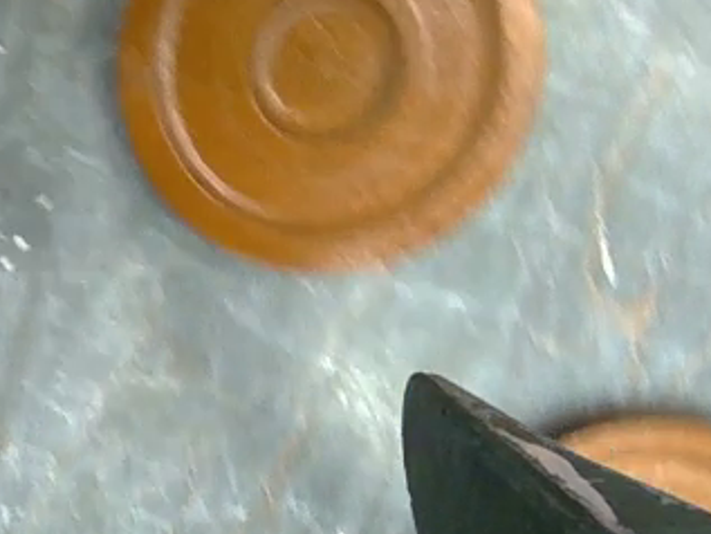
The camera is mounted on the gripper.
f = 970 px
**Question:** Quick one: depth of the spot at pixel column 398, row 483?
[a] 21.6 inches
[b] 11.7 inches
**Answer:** [b] 11.7 inches

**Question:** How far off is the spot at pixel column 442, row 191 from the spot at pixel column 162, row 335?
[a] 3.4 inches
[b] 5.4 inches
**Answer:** [a] 3.4 inches

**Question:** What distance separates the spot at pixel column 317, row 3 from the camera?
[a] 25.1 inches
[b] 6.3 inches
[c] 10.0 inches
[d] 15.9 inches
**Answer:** [c] 10.0 inches

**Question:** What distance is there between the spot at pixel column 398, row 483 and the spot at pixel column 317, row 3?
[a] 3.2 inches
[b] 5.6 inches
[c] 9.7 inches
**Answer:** [b] 5.6 inches

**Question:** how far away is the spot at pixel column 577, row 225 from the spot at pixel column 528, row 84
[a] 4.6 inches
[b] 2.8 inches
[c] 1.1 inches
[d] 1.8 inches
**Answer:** [d] 1.8 inches

